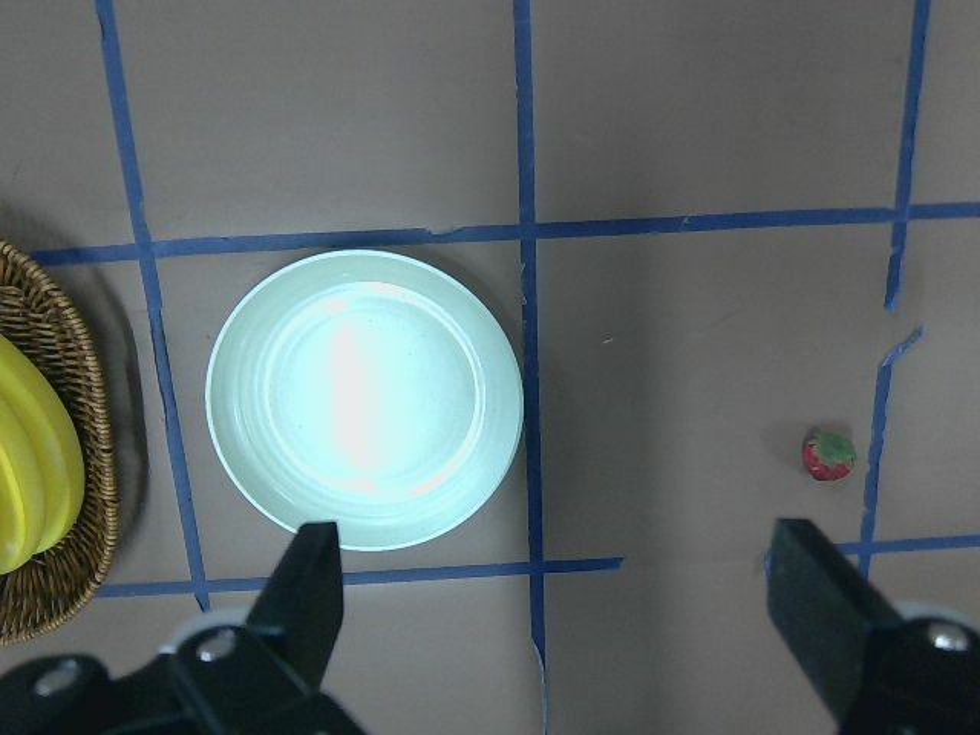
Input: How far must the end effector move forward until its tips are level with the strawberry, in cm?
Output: 31.2
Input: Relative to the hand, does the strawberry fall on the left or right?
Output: right
